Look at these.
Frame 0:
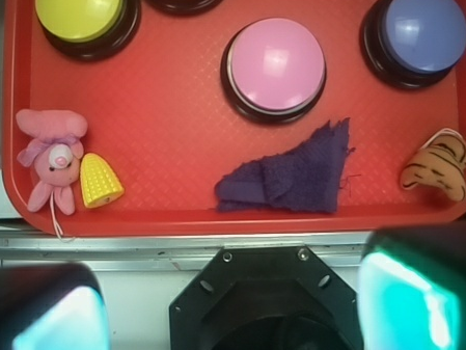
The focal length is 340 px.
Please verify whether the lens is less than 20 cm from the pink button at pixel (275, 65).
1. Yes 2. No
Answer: 2
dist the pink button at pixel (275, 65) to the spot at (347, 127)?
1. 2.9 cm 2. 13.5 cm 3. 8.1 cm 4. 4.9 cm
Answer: 3
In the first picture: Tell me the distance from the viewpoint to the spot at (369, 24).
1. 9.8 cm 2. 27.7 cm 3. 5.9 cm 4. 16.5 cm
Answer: 2
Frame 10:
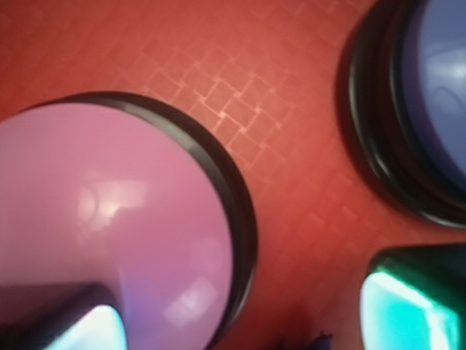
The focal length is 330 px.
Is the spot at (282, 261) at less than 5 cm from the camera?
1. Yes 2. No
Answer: 2
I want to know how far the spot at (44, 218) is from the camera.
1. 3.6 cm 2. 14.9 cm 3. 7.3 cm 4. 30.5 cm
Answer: 3
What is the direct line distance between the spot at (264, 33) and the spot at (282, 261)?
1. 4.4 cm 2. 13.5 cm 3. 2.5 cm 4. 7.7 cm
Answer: 4
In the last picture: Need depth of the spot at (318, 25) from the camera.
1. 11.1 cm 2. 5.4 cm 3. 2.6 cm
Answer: 1
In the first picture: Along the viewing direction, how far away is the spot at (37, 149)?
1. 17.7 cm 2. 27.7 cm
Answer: 2
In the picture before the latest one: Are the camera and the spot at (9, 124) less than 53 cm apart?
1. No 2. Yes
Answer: 2
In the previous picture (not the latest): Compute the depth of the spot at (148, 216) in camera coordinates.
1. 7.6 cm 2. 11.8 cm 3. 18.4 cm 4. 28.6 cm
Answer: 4
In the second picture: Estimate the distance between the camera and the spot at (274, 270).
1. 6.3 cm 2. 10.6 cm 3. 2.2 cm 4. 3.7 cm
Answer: 2
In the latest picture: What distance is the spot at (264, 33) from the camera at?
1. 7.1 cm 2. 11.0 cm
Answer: 2
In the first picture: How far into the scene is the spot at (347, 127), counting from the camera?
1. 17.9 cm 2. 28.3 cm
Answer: 2
